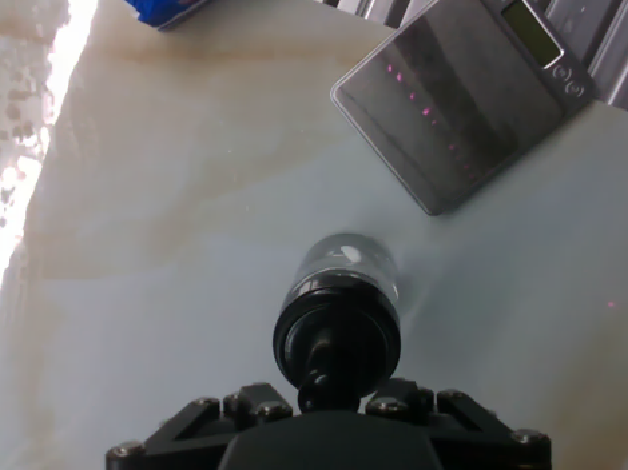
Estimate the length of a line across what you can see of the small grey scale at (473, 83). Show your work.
Actual size ≈ 12.5 cm
Opposite edges: (380, 157), (547, 21)
Size in the image = √((547 - 380)² + (157 - 21)²) = 215 px
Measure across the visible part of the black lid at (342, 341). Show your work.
Actual size ≈ 5.2 cm
Opposite edges: (282, 372), (395, 314)
Size in the image = √((395 - 282)² + (372 - 314)²) = 127 px
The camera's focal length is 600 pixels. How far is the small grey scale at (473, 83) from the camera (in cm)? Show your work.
Depth = focal length · actual size / size in the image = 600 · 12.5 / 215 = 34.9 cm
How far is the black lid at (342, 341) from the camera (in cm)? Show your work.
Depth = focal length · actual size / size in the image = 600 · 5.2 / 127 = 24.6 cm
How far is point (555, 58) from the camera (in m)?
0.36
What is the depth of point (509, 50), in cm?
35.9
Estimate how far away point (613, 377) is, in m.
0.41
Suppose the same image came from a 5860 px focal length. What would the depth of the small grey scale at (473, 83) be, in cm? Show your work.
Depth = focal length · actual size / size in the image = 5860 · 12.5 / 215 = 340.7 cm
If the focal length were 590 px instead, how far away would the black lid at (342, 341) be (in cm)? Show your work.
Depth = focal length · actual size / size in the image = 590 · 5.2 / 127 = 24.2 cm
